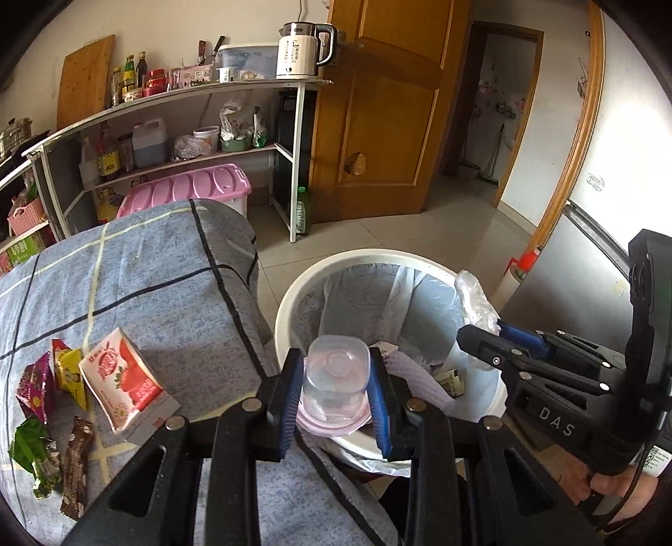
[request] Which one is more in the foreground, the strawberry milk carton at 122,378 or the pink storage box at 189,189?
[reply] the strawberry milk carton
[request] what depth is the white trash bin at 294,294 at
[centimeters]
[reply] about 24.4 centimeters
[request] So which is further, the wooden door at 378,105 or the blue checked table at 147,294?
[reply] the wooden door
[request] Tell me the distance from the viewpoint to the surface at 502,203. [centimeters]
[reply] about 196.2 centimeters
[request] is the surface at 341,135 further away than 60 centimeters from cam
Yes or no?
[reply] yes
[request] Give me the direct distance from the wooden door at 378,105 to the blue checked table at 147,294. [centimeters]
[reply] about 120.0 centimeters
